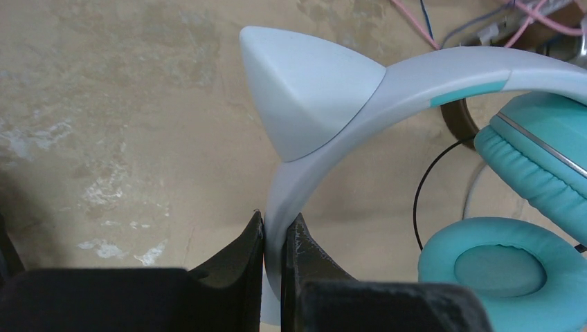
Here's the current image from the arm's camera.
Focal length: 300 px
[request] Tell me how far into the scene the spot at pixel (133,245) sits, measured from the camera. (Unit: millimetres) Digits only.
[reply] 269
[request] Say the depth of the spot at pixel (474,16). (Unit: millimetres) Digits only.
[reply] 369
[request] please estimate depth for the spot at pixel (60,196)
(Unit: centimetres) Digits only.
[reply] 25.7
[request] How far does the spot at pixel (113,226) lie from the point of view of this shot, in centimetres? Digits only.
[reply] 26.6
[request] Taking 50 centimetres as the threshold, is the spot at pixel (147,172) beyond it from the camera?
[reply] nope
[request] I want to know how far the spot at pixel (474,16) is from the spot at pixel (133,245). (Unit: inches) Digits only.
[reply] 18.3
